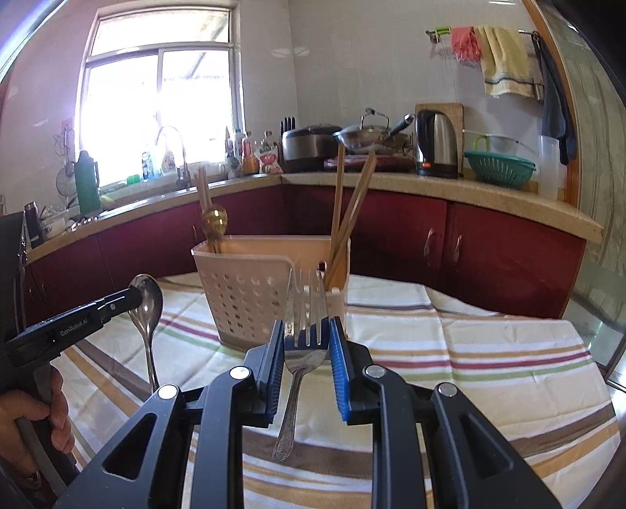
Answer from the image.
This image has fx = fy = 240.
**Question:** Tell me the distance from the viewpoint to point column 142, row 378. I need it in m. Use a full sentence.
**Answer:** From the lens, point column 142, row 378 is about 0.26 meters away.

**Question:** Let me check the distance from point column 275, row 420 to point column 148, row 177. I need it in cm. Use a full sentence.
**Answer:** Measured point to point, point column 275, row 420 and point column 148, row 177 are 140 centimeters apart.

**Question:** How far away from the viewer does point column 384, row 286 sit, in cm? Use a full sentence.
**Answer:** Looking through the camera, point column 384, row 286 is about 48 centimeters away.

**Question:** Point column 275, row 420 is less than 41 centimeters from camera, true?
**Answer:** Yes

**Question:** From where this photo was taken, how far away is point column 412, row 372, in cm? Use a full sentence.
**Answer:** Point column 412, row 372 sits 25 centimeters from the camera.

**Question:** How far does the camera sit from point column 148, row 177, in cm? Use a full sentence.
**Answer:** The camera sees point column 148, row 177 at a depth of 108 centimeters.

